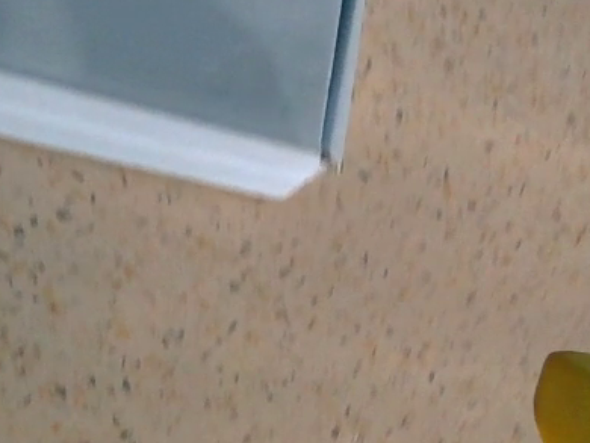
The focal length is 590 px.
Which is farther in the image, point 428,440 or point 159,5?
point 428,440

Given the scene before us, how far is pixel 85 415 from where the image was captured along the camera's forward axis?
0.511 ft

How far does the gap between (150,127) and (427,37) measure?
4.52 inches

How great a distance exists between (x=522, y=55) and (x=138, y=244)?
15.9 cm

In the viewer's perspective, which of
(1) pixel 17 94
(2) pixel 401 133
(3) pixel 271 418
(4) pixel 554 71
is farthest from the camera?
(4) pixel 554 71

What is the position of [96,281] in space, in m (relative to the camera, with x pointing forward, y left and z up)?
(0.160, 0.055, -0.017)

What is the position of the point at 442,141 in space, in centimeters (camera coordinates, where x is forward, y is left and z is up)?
(20.7, -5.0, 2.8)

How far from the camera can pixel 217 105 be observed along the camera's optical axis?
0.14 m

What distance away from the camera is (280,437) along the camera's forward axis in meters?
0.17

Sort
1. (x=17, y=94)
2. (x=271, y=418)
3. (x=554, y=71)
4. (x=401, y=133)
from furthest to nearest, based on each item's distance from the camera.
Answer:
(x=554, y=71), (x=401, y=133), (x=271, y=418), (x=17, y=94)

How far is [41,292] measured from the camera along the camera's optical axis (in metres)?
0.15

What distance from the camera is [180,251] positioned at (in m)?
0.17

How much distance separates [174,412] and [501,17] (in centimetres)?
18.0

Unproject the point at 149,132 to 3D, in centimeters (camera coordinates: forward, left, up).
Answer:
(14.6, 3.7, 2.3)

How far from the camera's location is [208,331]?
6.70 inches

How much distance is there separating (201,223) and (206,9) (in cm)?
6.1

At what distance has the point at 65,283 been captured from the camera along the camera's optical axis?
15.7 centimetres

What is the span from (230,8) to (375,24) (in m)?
0.07

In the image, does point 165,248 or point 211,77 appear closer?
point 211,77

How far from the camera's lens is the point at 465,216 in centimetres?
20.7

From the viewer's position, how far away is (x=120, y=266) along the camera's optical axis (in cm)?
16.3

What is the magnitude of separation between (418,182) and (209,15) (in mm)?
93

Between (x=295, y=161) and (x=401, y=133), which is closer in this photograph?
(x=295, y=161)
